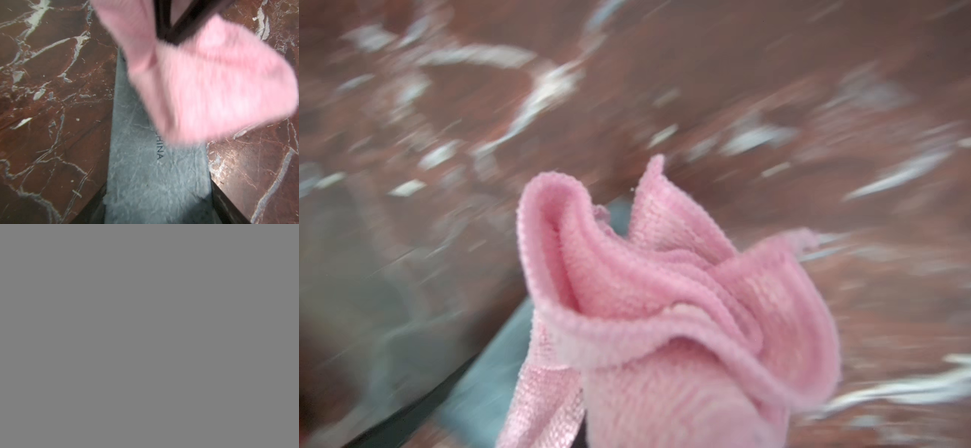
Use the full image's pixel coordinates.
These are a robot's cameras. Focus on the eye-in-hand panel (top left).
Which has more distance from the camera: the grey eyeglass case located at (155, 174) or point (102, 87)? point (102, 87)
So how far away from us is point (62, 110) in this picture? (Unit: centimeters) around 12.9 centimeters
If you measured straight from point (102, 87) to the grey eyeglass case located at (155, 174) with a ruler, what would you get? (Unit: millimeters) around 99 millimeters
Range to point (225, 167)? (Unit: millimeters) around 111 millimeters
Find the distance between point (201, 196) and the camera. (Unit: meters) around 0.072 meters
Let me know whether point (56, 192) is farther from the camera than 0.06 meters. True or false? true
